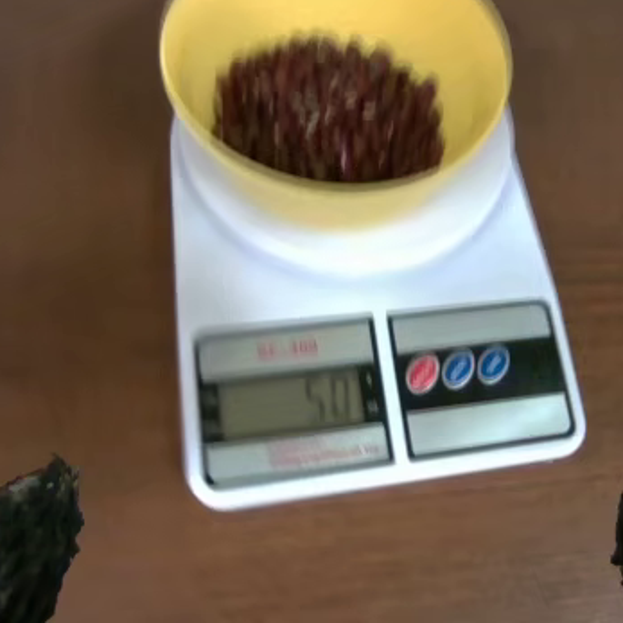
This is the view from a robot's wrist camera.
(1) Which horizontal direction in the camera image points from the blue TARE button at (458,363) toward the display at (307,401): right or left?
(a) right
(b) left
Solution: b
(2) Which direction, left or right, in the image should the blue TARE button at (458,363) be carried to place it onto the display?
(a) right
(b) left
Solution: b
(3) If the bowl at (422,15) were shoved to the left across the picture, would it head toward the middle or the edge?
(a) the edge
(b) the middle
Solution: b
